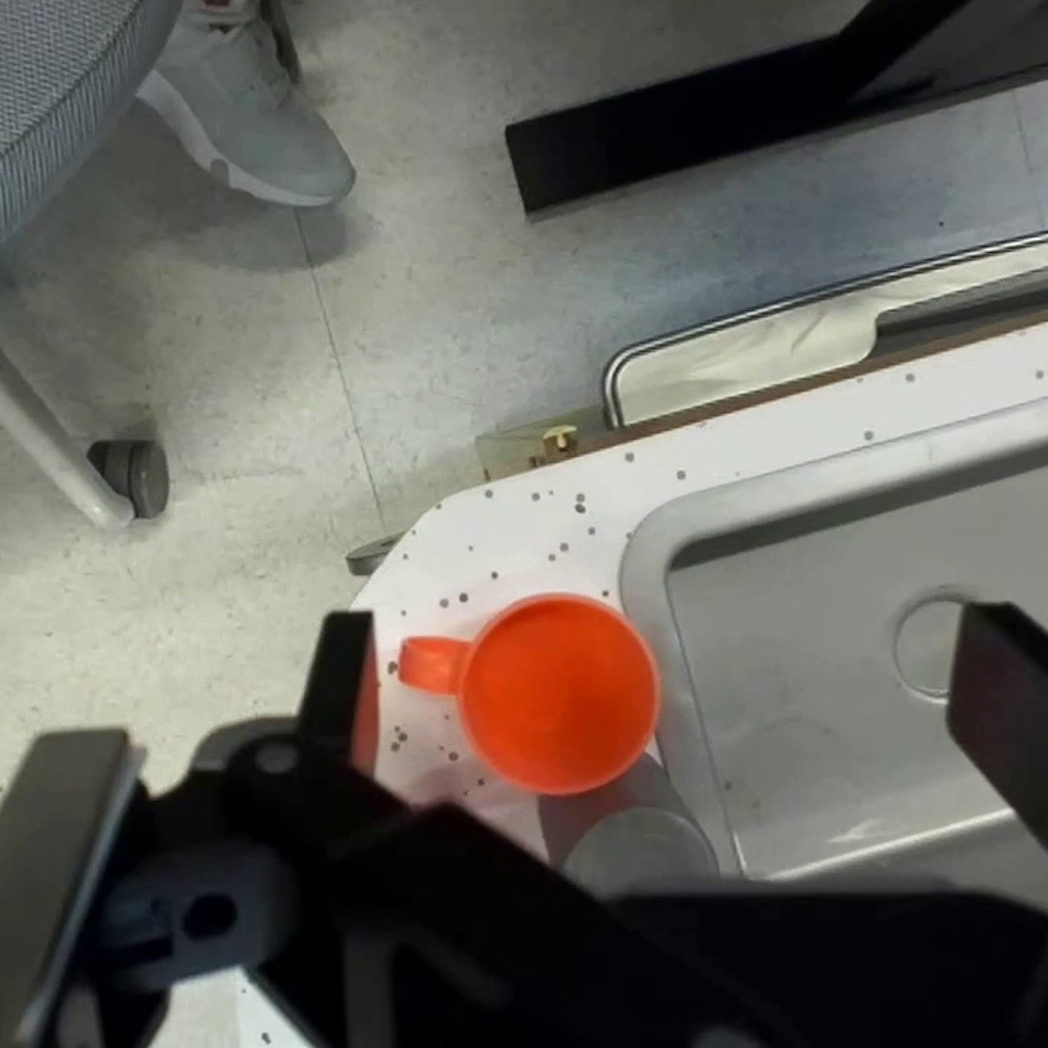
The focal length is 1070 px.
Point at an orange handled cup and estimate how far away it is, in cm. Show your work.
Position in the image: (562, 693)
Opposite edges: (463, 728), (653, 661)
Size in pixels = √((653 - 463)² + (728 - 661)²) = 201 px
Physical size ≈ 5.8 cm
Depth = focal length · physical size / size in pixels = 1070 · 5.8 / 201 = 30.9 cm
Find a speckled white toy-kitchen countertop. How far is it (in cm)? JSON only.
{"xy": [508, 543], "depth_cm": 34.1}
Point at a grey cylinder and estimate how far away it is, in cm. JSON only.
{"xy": [639, 846], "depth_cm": 27.6}
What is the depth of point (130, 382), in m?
0.89
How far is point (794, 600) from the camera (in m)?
0.41
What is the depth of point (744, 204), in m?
0.89
